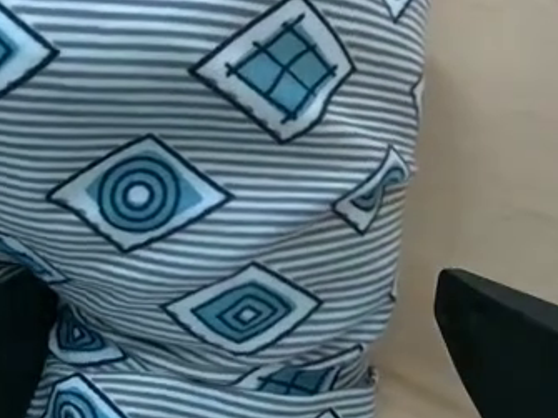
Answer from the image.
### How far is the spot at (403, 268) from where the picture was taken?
13.4 cm

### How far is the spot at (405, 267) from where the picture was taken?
13.3 cm

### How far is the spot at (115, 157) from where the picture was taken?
6.3 cm

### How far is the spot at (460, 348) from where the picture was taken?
10.4 cm

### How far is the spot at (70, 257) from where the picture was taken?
6.8 cm

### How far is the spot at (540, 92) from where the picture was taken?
11.7 cm

